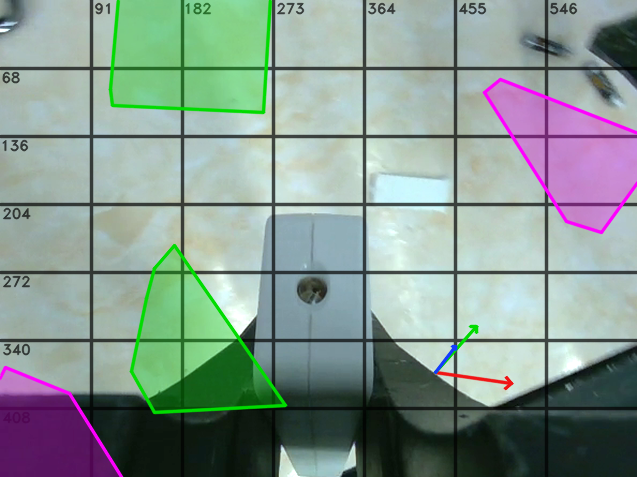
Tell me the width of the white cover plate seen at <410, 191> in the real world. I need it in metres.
about 0.026 m
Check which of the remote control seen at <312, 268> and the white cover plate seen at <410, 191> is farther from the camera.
the white cover plate
